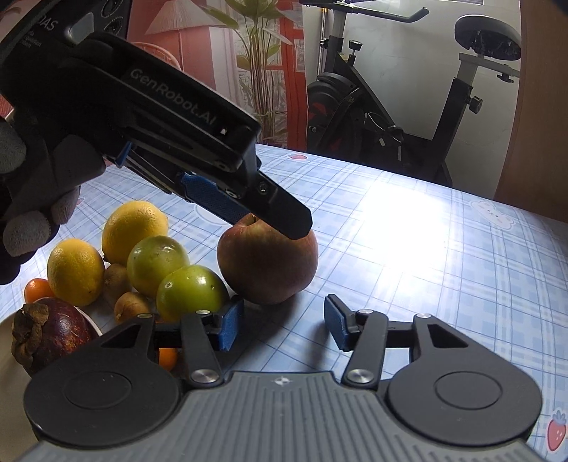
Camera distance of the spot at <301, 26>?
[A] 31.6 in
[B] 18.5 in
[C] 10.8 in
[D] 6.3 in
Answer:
A
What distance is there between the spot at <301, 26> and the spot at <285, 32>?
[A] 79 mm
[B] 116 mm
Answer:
A
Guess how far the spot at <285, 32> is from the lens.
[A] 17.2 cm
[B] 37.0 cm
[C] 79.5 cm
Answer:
C
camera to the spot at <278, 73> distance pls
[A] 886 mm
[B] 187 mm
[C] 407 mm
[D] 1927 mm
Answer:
A
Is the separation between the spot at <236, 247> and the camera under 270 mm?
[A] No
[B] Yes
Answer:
B
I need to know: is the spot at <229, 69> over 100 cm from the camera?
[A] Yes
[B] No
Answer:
B
